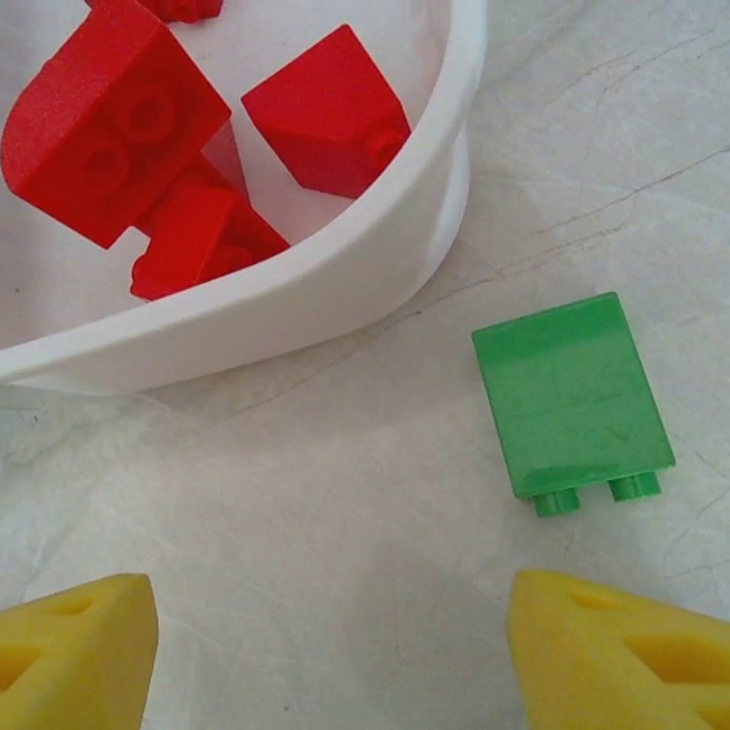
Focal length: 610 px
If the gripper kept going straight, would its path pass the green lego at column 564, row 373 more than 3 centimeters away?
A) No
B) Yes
B
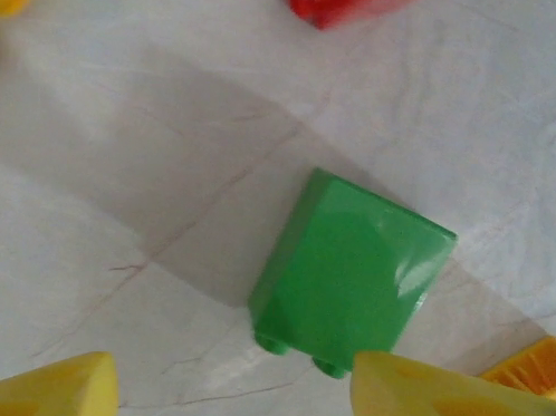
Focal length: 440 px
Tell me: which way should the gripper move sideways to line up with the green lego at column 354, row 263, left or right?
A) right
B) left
A
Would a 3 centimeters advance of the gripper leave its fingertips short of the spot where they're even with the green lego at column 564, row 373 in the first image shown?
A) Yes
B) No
A
